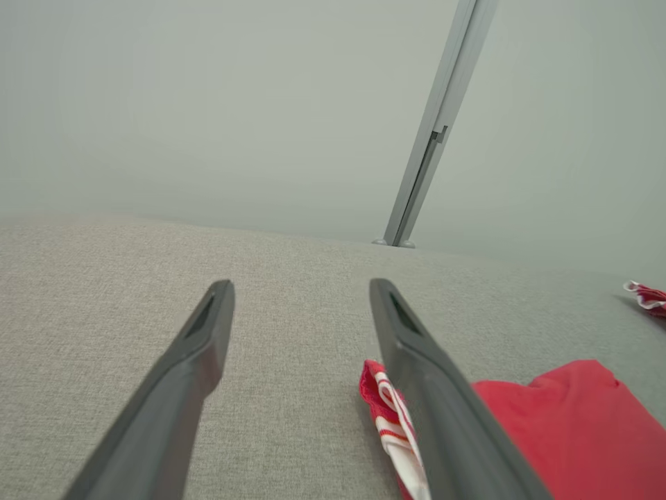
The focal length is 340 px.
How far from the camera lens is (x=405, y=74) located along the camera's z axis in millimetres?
648

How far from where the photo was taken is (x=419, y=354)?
7.7cm

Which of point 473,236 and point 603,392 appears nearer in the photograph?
point 603,392

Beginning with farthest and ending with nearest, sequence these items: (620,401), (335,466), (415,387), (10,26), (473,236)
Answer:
(473,236) > (10,26) > (620,401) > (335,466) > (415,387)

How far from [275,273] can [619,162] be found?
2.827 ft

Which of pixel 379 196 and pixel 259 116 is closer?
pixel 259 116

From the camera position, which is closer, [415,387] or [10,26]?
[415,387]

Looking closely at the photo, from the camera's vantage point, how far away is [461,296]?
39.3 cm

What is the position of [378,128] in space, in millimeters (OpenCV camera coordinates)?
(90, -239, 689)

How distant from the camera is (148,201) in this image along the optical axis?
2.233ft

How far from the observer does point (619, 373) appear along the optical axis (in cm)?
32.8

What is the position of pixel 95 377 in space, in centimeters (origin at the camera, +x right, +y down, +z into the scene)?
(-15.7, 8.5, 20.9)

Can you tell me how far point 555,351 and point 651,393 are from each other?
0.293 ft

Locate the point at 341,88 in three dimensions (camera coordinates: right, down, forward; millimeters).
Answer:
(17, -299, 642)

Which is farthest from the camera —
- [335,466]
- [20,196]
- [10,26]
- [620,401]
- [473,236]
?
[473,236]

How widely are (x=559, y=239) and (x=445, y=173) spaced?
37.3 centimetres

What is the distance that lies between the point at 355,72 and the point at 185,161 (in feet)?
1.189

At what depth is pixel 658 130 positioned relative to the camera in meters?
0.762

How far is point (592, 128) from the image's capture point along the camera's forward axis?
747mm

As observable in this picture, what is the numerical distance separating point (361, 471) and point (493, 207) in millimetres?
754

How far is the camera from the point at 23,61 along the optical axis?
523 mm

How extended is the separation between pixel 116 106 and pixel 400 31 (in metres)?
0.521

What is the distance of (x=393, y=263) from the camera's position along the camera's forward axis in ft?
1.420
